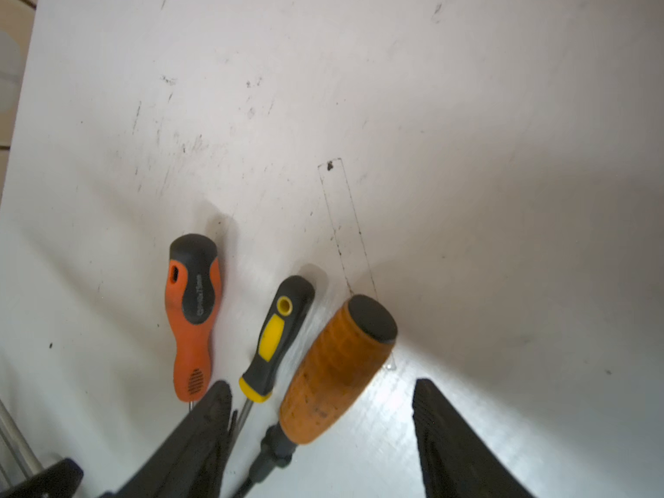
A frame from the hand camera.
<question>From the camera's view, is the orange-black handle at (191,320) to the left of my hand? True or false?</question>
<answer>true</answer>
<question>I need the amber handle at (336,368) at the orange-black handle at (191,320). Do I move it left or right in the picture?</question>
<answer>left</answer>
